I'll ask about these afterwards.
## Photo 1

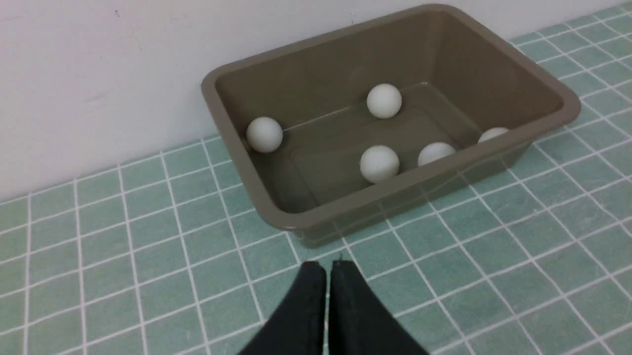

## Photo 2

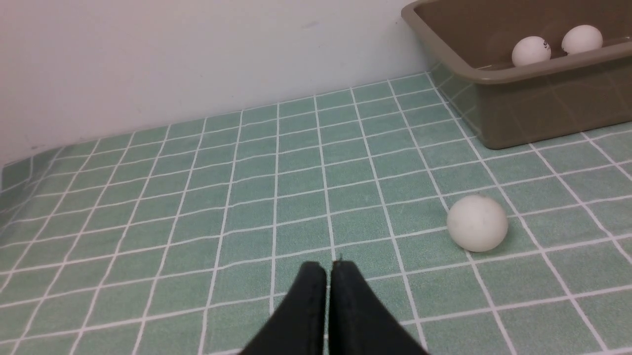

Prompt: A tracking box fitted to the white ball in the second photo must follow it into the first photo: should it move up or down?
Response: up

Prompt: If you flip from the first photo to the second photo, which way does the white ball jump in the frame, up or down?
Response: down

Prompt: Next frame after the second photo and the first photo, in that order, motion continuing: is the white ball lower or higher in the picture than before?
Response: higher

